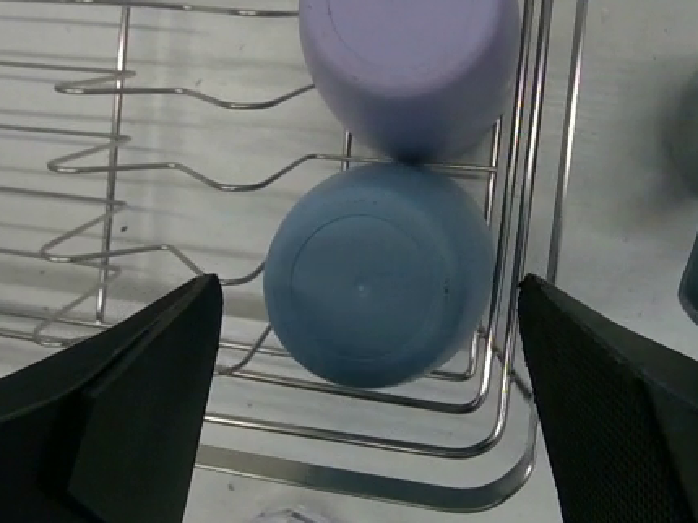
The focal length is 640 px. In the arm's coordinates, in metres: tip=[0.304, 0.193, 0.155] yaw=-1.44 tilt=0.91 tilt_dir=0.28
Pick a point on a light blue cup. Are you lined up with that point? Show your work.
Light blue cup: at (379, 267)
Spot straight below the gripper: (375, 267)
Offset right in the picture ≈ 0.001 m
Offset up in the picture ≈ 0.000 m
Picture right, in the arm's axes = (cos(yaw), sin(yaw)) = (cos(-1.44), sin(-1.44)) = (0.130, -0.991)
Picture up, in the arm's axes = (-sin(yaw), cos(yaw)) = (0.991, 0.130)
Move = offset right * picture right + offset up * picture up = 0.001 * (0.130, -0.991) + 0.000 * (0.991, 0.130) = (0.000, -0.001) m
New position = tip + move = (0.304, 0.193) + (0.000, -0.001) = (0.304, 0.192) m
Distance to move = sqrt(0.000^2 + (-0.001)^2) = 0.001 m
Lined up (within 0.02 m)? 0.001 < 0.02, so yes
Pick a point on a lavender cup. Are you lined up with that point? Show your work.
Lavender cup: at (411, 18)
Spot straight below the gripper: (375, 267)
Offset right in the picture ≈ 0.009 m
Offset up in the picture ≈ 0.062 m
Picture right, in the arm's axes = (cos(yaw), sin(yaw)) = (cos(-1.44), sin(-1.44)) = (0.130, -0.991)
Picture up, in the arm's axes = (-sin(yaw), cos(yaw)) = (0.991, 0.130)
Move = offset right * picture right + offset up * picture up = 0.009 * (0.130, -0.991) + 0.062 * (0.991, 0.130) = (0.063, -0.001) m
New position = tip + move = (0.304, 0.193) + (0.063, -0.001) = (0.367, 0.192) m
Distance to move = sqrt(0.063^2 + (-0.001)^2) = 0.063 m
Lined up (within 0.02 m)? 0.063 >= 0.02, so no
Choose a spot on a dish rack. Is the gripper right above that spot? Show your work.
Dish rack: at (86, 124)
Spot straight below the gripper: (375, 267)
Offset right in the picture ≈ -0.172 m
Offset up in the picture ≈ 0.056 m
Picture right, in the arm's axes = (cos(yaw), sin(yaw)) = (cos(-1.44), sin(-1.44)) = (0.130, -0.991)
Picture up, in the arm's axes = (-sin(yaw), cos(yaw)) = (0.991, 0.130)
Move = offset right * picture right + offset up * picture up = -0.172 * (0.130, -0.991) + 0.056 * (0.991, 0.130) = (0.033, 0.178) m
New position = tip + move = (0.304, 0.193) + (0.033, 0.178) = (0.337, 0.371) m
Distance to move = sqrt(0.033^2 + 0.178^2) = 0.181 m
Lined up (within 0.02 m)? 0.181 >= 0.02, so no
